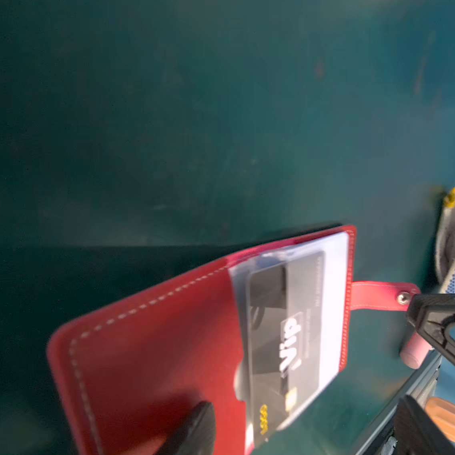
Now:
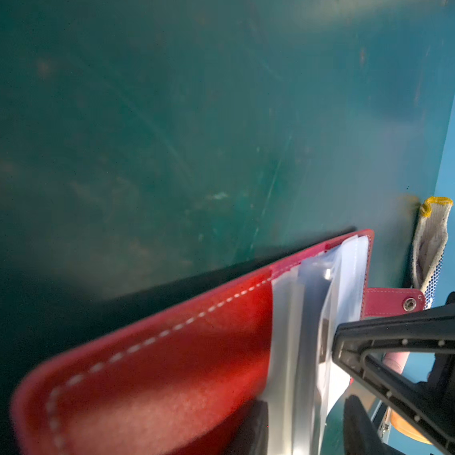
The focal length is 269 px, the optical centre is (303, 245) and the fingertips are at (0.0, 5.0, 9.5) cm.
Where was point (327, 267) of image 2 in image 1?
[290, 263]
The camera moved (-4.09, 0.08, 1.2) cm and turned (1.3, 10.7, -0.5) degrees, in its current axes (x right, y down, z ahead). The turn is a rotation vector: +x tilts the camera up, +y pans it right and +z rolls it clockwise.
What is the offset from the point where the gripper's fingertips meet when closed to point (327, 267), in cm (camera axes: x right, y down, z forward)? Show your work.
In image 1: (290, 263)
Lens distortion: small
Without the rotation = (290, 263) rotated by (-1.3, -10.7, 0.5) degrees = (238, 269)
Disparity in x = 238 - 327 = -89 px
Pixels from centre = 238 - 303 = -65 px
Depth = (focal length * move right - pixels from centre * move ahead) / disparity = (269 * (-4.09) - (-65) * 1.2) / (-89) = (-1100.21 - (-78)) / (-89) = -1022.21 / (-89) = 11.5 cm
Right of the camera = (x - centre x) * depth / focal length = (327 - 303) * 11.5 / 269 = 1.0 cm
Down from the camera = (y - centre y) * depth / focal length = (267 - 245) * 11.5 / 269 = 0.9 cm
Offset = (right, down, depth) - fingertips = (1.0, 0.9, 11.5) - (0.0, 5.0, 9.5) = (1.0, -4.1, 2.0) cm
Between the fingers? no
